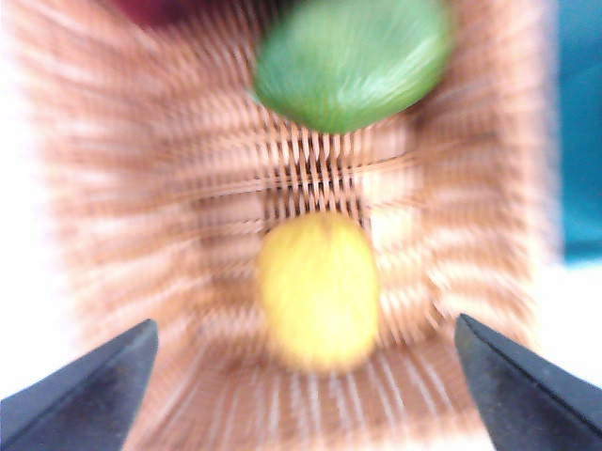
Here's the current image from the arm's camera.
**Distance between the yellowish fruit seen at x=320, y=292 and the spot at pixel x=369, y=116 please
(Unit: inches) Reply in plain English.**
I get 3.2 inches.

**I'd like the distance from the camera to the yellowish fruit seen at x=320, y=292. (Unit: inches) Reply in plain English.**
The yellowish fruit seen at x=320, y=292 sits about 7.3 inches away.

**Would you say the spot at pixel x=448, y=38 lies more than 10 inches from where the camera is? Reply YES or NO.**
NO

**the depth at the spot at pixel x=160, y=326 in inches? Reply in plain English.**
Depth: 8.4 inches.

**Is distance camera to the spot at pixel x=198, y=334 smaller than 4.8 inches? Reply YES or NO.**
NO

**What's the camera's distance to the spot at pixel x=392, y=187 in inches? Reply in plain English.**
I'd say 9.1 inches.

